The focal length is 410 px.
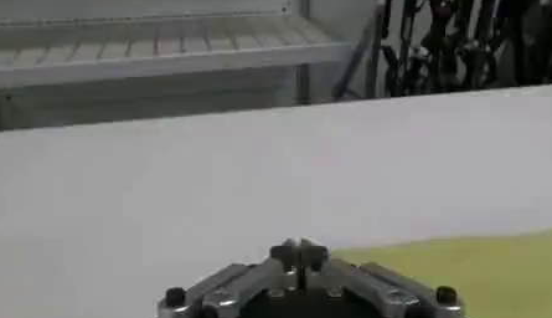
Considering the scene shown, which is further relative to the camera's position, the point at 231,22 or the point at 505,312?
the point at 231,22

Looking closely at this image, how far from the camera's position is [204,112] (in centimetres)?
126.4

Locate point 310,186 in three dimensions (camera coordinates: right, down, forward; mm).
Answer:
(27, 22, 323)

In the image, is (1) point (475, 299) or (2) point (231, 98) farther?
(2) point (231, 98)

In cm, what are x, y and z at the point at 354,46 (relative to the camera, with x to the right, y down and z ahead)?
(17.3, -24.9, 90.5)

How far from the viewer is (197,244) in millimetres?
265

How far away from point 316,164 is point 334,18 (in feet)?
2.536

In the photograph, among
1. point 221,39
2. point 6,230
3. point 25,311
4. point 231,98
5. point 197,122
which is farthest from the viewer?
point 231,98

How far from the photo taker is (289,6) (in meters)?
1.190

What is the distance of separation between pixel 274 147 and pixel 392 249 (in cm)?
15.5

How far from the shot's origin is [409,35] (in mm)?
1033

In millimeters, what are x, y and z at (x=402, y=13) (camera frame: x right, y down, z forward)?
(320, -369, 1030)

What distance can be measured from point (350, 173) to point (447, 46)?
37.00 inches

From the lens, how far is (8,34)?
97.7 centimetres

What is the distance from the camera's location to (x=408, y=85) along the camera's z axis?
1.100 m

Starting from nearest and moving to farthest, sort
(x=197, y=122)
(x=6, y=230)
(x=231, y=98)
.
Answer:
(x=6, y=230)
(x=197, y=122)
(x=231, y=98)

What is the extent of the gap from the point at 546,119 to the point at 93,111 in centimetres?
110.4

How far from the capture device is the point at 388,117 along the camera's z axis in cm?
43.6

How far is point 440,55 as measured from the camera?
3.348 ft

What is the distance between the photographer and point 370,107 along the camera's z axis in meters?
0.455

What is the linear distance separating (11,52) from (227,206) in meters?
0.808

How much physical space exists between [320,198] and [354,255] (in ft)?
0.206
